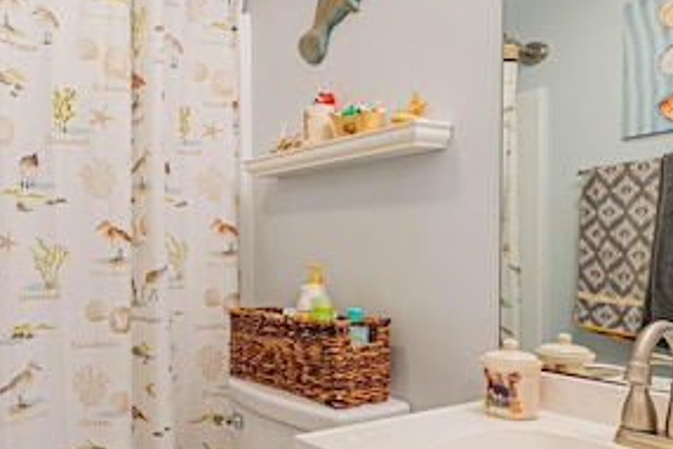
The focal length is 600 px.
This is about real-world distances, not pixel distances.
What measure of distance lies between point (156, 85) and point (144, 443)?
968 millimetres

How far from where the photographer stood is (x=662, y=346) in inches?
44.8

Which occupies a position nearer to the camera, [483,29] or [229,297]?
[483,29]

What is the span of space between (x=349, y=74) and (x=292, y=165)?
0.27m

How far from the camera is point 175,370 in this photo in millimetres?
1663

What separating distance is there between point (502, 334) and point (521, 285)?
0.34 ft

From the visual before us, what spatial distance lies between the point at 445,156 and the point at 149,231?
75cm

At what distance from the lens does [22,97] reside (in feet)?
4.42

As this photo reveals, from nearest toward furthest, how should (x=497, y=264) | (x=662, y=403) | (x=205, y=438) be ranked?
(x=662, y=403) < (x=497, y=264) < (x=205, y=438)

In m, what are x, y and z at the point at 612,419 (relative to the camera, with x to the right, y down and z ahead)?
(0.44, 0.34, 1.12)

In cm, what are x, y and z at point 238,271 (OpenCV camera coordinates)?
(-32, 15, 185)

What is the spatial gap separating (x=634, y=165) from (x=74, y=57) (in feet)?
4.04

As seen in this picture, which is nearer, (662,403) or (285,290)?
(662,403)

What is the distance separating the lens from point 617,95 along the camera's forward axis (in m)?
1.17

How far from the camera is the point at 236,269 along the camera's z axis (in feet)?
5.93

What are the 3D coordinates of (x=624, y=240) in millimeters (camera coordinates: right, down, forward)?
(461, 38, 1158)

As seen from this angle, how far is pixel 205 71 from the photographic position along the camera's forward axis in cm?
179

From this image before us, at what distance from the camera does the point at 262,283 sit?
1.84 m

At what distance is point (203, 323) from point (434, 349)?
69 cm

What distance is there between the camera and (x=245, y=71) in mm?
1903

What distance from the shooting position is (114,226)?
1.48 meters

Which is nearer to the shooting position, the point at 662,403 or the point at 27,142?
the point at 662,403

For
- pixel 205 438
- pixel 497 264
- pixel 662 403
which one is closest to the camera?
pixel 662 403
